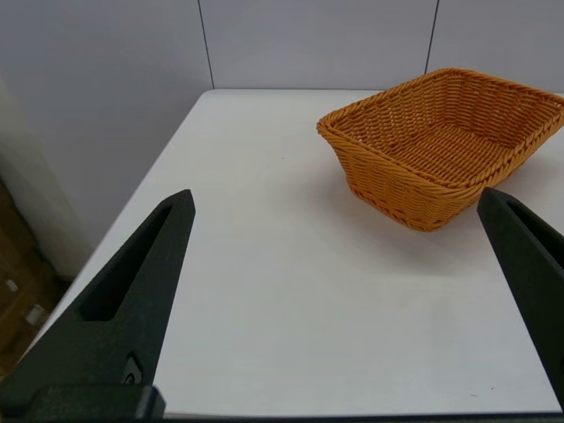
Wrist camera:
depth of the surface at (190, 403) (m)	0.277
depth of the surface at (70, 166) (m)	0.959
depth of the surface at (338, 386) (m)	0.277
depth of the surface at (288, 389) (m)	0.279
